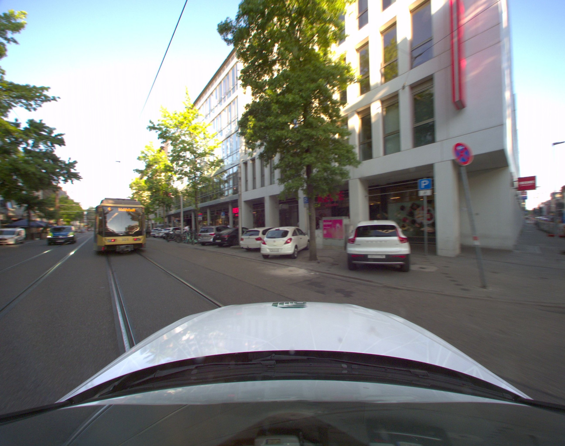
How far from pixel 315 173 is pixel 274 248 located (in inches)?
150

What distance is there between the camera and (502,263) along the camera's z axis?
278 inches

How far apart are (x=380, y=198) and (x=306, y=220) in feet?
16.8

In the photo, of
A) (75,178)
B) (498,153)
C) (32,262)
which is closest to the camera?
(498,153)

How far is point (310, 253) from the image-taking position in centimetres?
1095

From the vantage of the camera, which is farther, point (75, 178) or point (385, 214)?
point (75, 178)

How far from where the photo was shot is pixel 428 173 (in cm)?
1113

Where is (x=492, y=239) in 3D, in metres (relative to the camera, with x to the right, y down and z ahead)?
(9.74, 0.84, 9.99)

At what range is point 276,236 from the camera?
387 inches

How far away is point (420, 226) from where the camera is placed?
12363mm

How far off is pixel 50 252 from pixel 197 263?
1354 centimetres

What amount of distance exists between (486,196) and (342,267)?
27.7ft

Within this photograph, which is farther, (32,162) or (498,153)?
(32,162)

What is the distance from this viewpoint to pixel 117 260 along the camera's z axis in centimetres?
1021

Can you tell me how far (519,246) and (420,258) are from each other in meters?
7.87

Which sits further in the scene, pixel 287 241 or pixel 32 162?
pixel 32 162

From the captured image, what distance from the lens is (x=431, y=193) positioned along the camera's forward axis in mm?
8556

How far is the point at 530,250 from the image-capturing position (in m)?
9.87

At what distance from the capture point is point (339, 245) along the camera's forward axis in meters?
11.4

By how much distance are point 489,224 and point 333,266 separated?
8.40 metres

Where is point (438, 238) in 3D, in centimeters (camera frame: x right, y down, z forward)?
(618, 67, 862)

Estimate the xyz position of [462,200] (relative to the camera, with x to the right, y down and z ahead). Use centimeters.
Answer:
(898, -106, 1081)

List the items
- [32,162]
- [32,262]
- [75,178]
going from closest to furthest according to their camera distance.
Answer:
1. [32,262]
2. [32,162]
3. [75,178]
